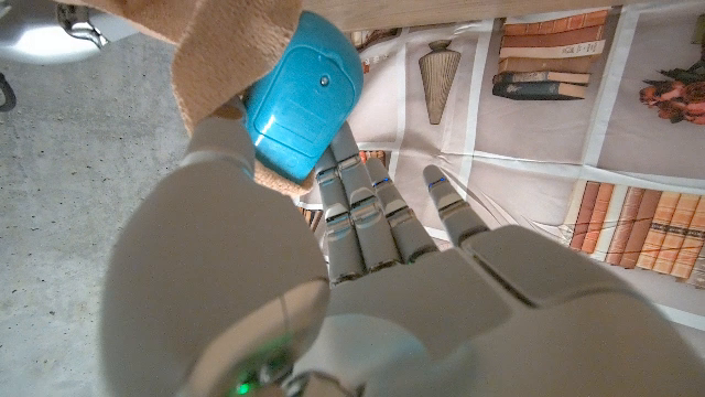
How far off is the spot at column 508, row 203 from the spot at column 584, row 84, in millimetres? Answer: 183 millimetres
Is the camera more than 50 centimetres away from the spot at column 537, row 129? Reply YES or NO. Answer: NO
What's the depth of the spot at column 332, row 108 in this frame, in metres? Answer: 0.114 metres
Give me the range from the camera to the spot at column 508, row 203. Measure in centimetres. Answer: 42.7 centimetres
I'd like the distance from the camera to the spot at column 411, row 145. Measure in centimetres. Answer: 53.0 centimetres
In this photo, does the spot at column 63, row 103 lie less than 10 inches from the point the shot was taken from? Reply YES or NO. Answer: NO
